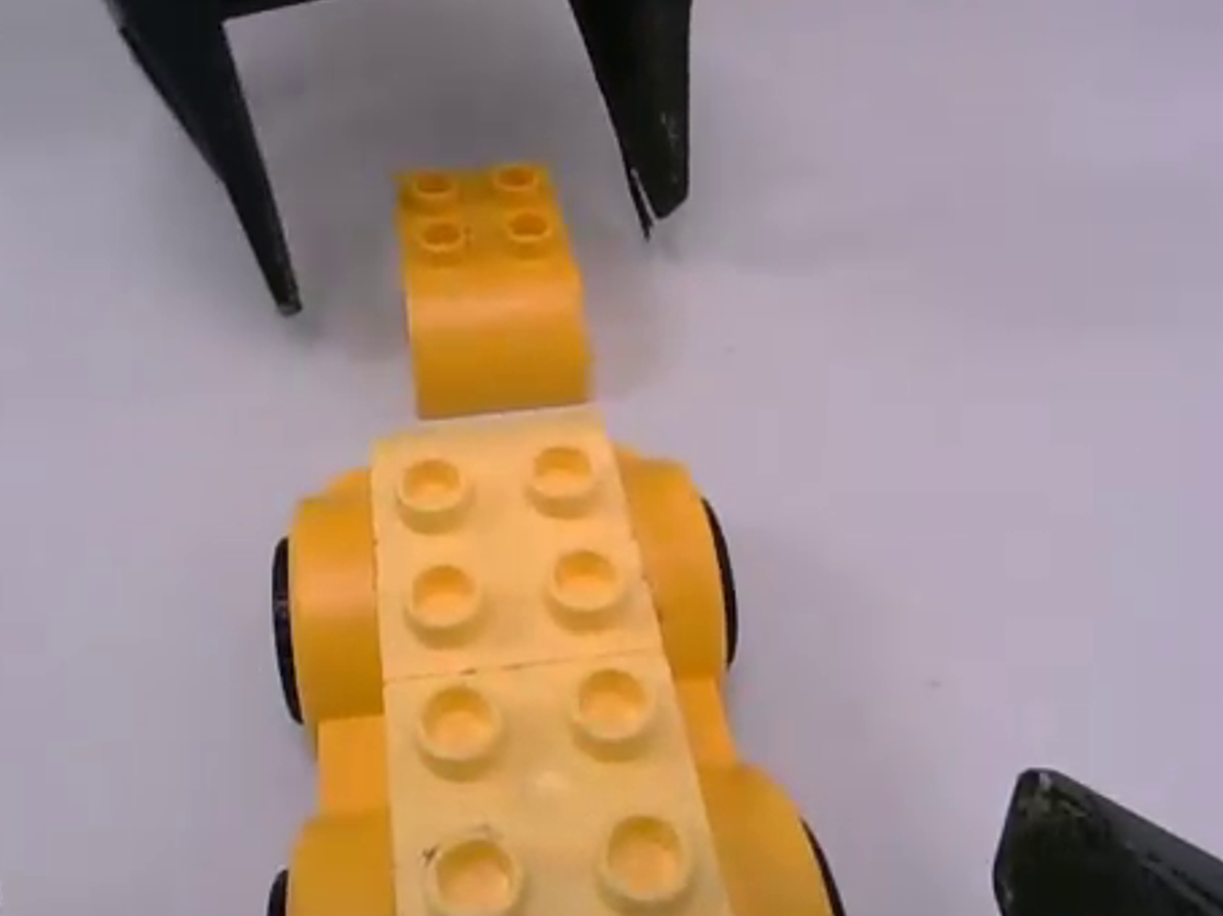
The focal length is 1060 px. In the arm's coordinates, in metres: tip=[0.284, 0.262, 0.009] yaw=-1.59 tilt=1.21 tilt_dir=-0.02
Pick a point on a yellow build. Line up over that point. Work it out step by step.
Yellow build: at (545, 885)
Spot straight below the gripper: (489, 871)
Offset right in the image: about 0.005 m
Offset up in the image: about -0.001 m
Image right, in the arm's axes = (cos(yaw), sin(yaw)) = (cos(-1.59), sin(-1.59)) = (-0.019, -1.000)
Image up, in the arm's axes = (-sin(yaw), cos(yaw)) = (1.000, -0.019)
Move = offset right * image right + offset up * image up = 0.005 * (-0.019, -1.000) + (-0.001) * (1.000, -0.019) = (-0.001, -0.005) m
Goal = tip + move = (0.284, 0.262) + (-0.001, -0.005) = (0.283, 0.257) m
Length of the move = sqrt((-0.001)^2 + (-0.005)^2) = 0.005 m
Already lined up (within 0.02 m)? 0.005 < 0.02, so yes
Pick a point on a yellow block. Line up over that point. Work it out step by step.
Yellow block: at (491, 276)
Spot straight below the gripper: (489, 871)
Offset right in the image: about 0.001 m
Offset up in the image: about 0.115 m
Image right, in the arm's axes = (cos(yaw), sin(yaw)) = (cos(-1.59), sin(-1.59)) = (-0.019, -1.000)
Image up, in the arm's axes = (-sin(yaw), cos(yaw)) = (1.000, -0.019)
Move = offset right * image right + offset up * image up = 0.001 * (-0.019, -1.000) + 0.115 * (1.000, -0.019) = (0.115, -0.003) m
Goal = tip + move = (0.284, 0.262) + (0.115, -0.003) = (0.399, 0.259) m
Length of the move = sqrt(0.115^2 + (-0.003)^2) = 0.115 m
Already lined up (within 0.02 m)? 0.115 >= 0.02, so no
